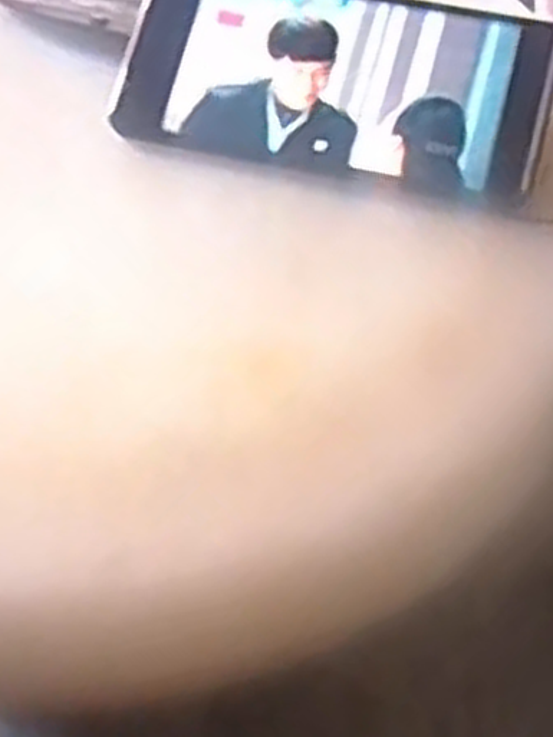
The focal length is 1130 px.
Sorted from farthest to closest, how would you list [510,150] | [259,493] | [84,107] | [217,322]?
[84,107], [510,150], [217,322], [259,493]

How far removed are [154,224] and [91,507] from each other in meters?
0.119

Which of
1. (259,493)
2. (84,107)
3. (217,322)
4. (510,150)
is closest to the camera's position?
(259,493)

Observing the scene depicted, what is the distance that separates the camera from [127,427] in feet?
1.137

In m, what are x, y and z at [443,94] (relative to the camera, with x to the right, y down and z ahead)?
(0.062, -0.101, 0.420)

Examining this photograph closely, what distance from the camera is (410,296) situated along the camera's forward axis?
1.249 ft

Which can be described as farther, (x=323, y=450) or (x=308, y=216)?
(x=308, y=216)

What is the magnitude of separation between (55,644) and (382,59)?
0.801 feet

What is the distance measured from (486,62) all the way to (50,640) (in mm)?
257

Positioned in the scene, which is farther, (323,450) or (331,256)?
(331,256)

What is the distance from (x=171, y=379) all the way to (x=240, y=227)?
0.236ft

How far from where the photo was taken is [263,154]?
423 mm

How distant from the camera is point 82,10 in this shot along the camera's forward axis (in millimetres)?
479

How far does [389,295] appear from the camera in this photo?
381 mm

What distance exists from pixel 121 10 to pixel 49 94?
5.6 centimetres

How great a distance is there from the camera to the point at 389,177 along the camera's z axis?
0.415 m

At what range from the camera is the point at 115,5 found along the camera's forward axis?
488 millimetres

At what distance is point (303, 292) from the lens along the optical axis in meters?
0.382

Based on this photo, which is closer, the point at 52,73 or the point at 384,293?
the point at 384,293

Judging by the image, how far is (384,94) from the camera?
16.64 inches

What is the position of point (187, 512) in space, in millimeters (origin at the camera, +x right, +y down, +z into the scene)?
(-26, 42, 329)

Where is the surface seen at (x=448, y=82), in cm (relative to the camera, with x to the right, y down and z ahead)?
(6.4, -10.6, 42.1)

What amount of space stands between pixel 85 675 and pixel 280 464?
0.083 meters
